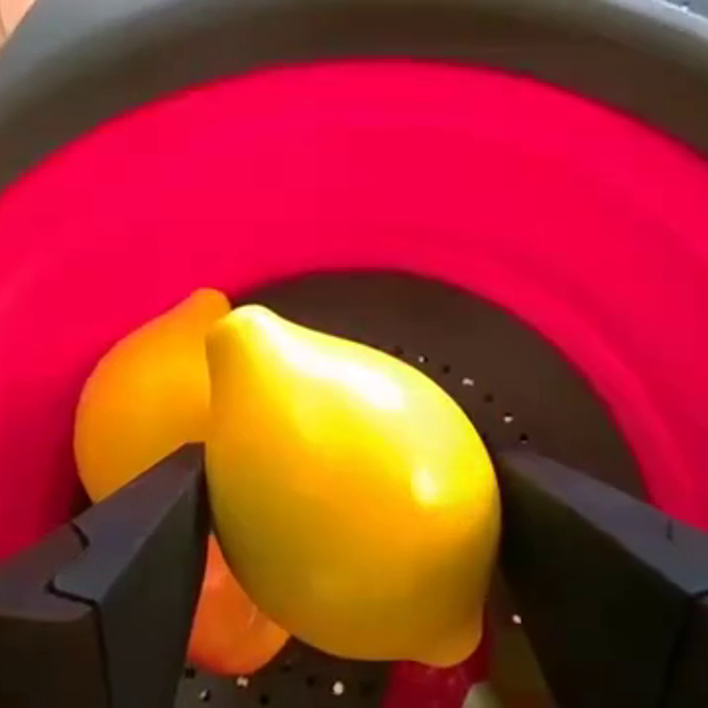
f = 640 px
Estimate the camera's range to the glossy yellow plastic lemon seen at x=343, y=490.
[1] 3.4 inches [2] 2.2 inches

1

Tell me if the orange fruit seen at x=138, y=402 is further right than the fingers.
[1] Yes [2] No

2

Measured only along the gripper's pointing direction, how far away from the fingertips is the orange fruit seen at x=138, y=402?
[1] 1.0 inches [2] 1.7 inches [3] 0.5 inches [4] 0.3 inches

1

distance left right from fingers to the glossy yellow plastic lemon seen at x=343, y=490 in inches?

0.2 inches left

